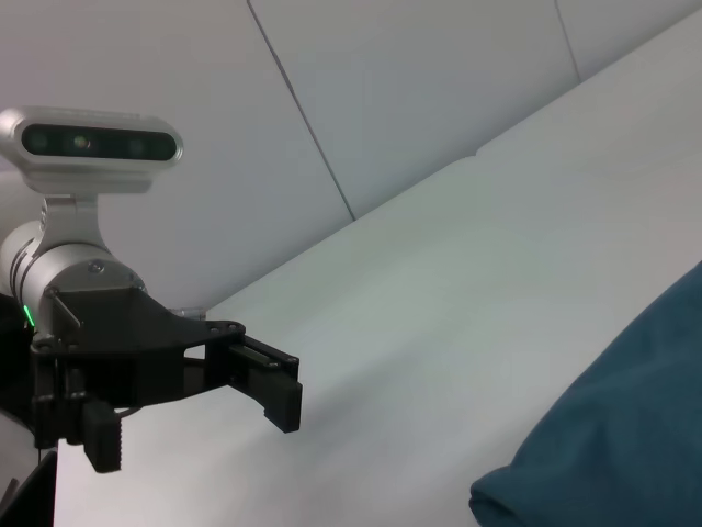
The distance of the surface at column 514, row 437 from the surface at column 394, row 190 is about 56 cm.
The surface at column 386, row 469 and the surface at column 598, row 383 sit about 14 cm from each other.
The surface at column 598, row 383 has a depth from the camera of 39 cm.
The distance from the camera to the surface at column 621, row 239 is 53 cm.
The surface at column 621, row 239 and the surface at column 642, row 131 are 22 cm apart.
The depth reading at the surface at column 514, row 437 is 40 cm.
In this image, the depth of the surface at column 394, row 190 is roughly 91 cm.
